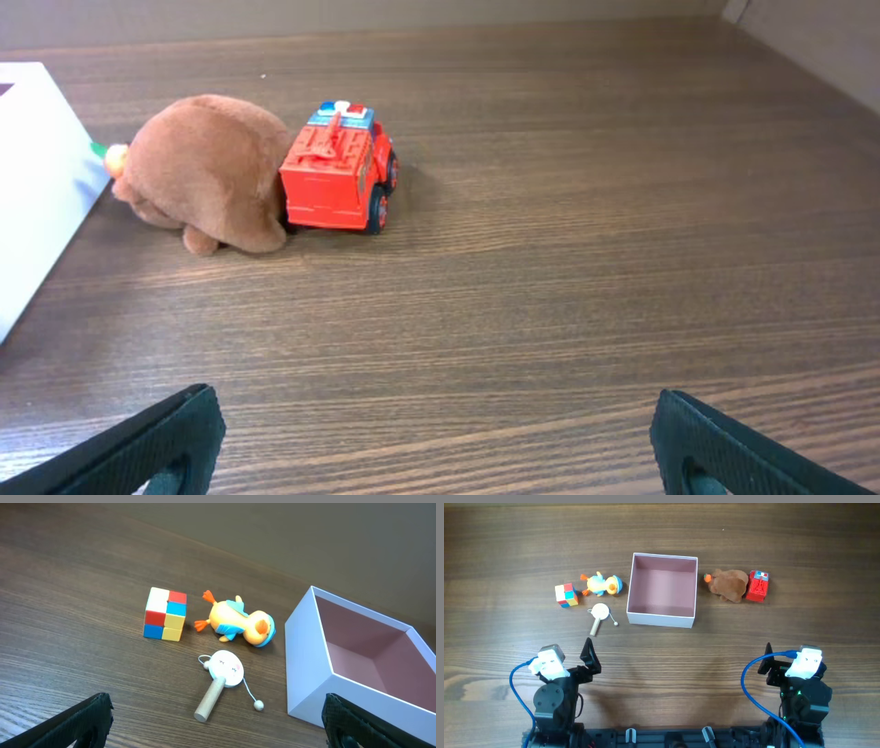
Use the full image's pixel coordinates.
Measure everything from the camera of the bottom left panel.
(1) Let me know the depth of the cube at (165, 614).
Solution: 27.4 centimeters
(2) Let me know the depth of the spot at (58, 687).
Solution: 22.0 centimeters
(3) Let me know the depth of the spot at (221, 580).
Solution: 47.2 centimeters
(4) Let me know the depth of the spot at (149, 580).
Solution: 39.5 centimeters
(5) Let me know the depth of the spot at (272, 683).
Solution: 30.8 centimeters
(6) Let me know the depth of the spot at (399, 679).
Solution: 35.7 centimeters
